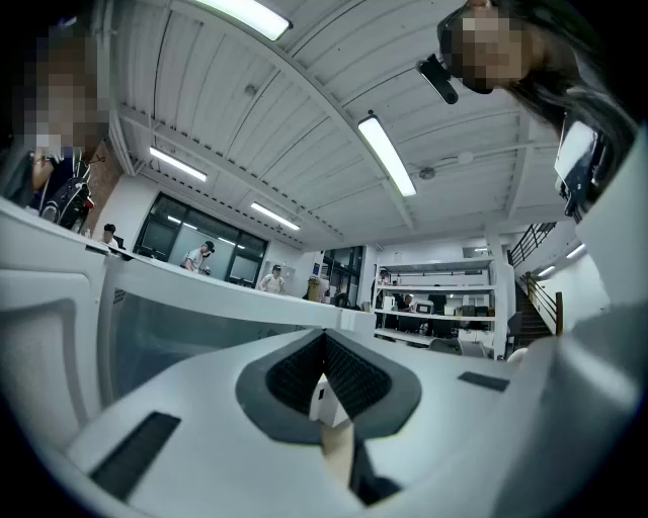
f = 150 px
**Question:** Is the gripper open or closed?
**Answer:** The gripper's dark jaws look closed or nearly closed, with their far ends meeting.

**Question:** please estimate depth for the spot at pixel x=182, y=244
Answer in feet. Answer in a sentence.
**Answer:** That's 9.6 feet.

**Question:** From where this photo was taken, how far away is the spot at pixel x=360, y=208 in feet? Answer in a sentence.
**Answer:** That's 9.8 feet.

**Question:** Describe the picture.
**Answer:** A wide fisheye view shows a dark gripper over a white surface, with several people around a bright room with shelves, stairs and long ceiling lights.

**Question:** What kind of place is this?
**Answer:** It looks like a large indoor workspace with white walls, shelves and a staircase.

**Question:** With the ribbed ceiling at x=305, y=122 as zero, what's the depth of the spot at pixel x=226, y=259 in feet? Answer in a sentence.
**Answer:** It's 7.6 feet farther away.

